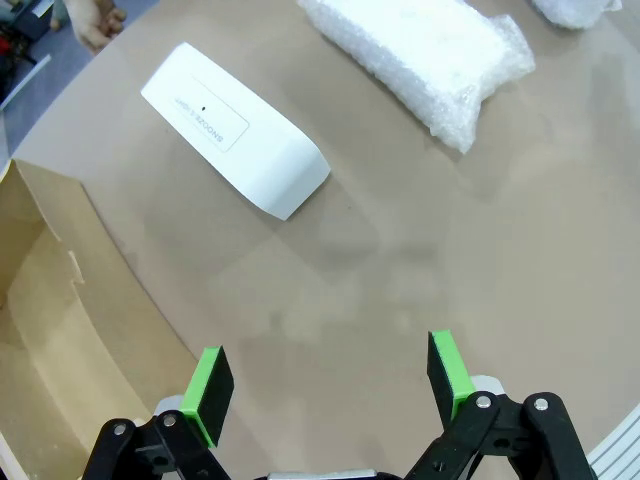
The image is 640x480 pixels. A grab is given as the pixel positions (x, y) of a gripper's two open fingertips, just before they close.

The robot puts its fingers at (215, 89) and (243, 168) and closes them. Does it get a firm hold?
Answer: No

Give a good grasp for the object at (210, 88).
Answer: [[194, 166], [264, 90]]

